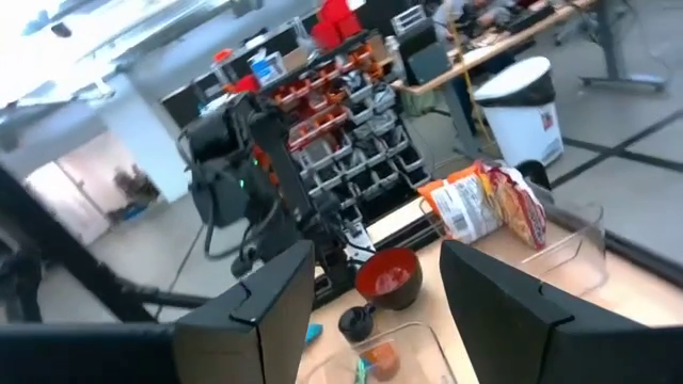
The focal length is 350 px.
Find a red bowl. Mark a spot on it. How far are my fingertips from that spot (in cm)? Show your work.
Where the fingertips would meet: pixel (376, 252), depth ≈ 10.9 cm
Red bowl: pixel (390, 273), depth ≈ 60.1 cm
Forward = object depth − fingertip depth = 60.1 − 10.9 = 49.2 cm
Right of the fingertips ≈ 7.1 cm
Down from the fingertips ≈ 12.0 cm
Straight-line distance = √(forward² + right² + down²) = √(49.2² + 7.1² + 12.0²) = 51.1 cm
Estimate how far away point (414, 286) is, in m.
0.540
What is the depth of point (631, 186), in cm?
167.9
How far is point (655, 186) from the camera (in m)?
1.603
